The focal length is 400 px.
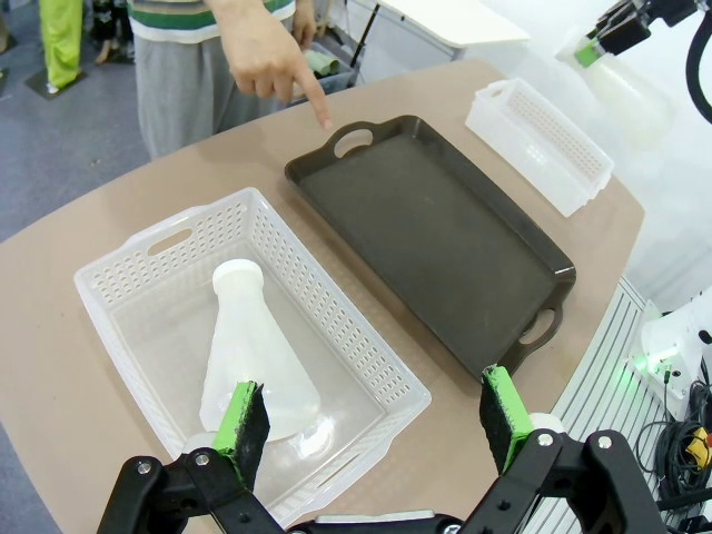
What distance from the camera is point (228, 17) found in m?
0.377

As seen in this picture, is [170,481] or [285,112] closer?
[170,481]

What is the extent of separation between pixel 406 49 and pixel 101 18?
1.689 m

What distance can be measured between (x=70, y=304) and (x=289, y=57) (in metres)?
0.361

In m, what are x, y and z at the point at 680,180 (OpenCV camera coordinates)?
(1.177, -0.328, 1.089)

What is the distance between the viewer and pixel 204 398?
302 mm

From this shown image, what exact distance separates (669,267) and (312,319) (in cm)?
153.7

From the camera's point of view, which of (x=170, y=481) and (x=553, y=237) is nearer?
(x=170, y=481)

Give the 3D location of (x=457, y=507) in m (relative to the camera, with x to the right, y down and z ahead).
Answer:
(0.110, 0.254, 0.372)

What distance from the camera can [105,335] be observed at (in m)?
0.294

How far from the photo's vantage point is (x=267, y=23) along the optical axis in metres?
0.382

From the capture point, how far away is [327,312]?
40.6 cm

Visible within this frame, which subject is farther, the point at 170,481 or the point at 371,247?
the point at 371,247

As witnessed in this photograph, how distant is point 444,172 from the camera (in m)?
0.623

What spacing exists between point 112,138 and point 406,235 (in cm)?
162.6

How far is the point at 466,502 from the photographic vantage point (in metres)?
0.377

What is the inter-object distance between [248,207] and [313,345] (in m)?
0.165

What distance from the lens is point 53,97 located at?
155.1cm

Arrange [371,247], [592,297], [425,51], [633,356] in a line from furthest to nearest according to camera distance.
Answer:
[425,51]
[633,356]
[592,297]
[371,247]

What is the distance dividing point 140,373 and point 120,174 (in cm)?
143.1

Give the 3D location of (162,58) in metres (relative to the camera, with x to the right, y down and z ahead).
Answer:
(-0.358, -0.398, 0.619)

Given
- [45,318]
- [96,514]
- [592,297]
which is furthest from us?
[592,297]

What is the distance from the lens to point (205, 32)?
605 millimetres
